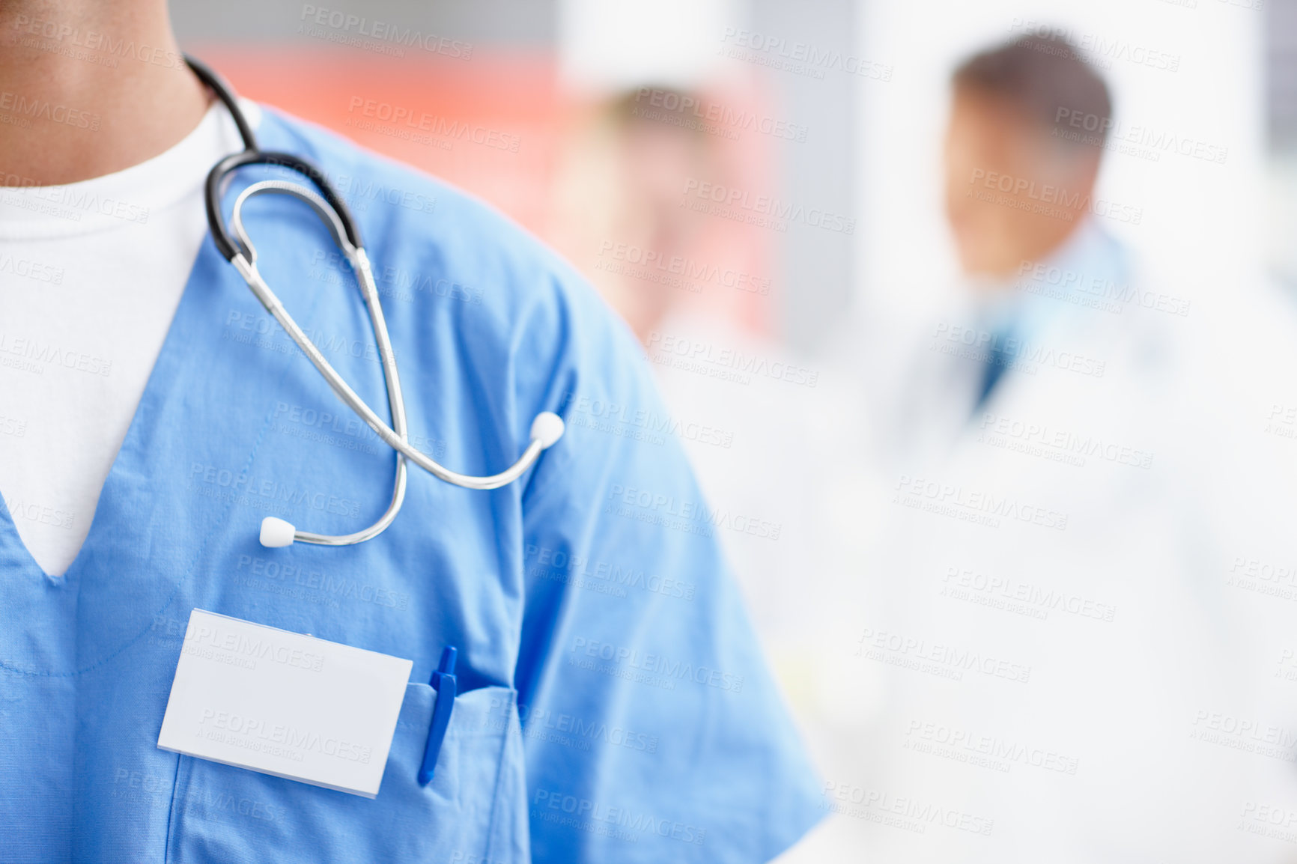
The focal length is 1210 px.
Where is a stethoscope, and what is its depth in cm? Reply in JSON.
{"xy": [371, 301], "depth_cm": 51.4}
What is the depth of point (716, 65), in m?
1.414
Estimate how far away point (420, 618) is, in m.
0.497
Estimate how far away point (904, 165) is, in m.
1.410
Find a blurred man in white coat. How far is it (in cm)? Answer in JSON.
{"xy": [1018, 242], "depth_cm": 116.2}
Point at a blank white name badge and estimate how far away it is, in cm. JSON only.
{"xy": [283, 704], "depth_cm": 47.8}
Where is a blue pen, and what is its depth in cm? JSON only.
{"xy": [439, 713], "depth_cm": 48.3}
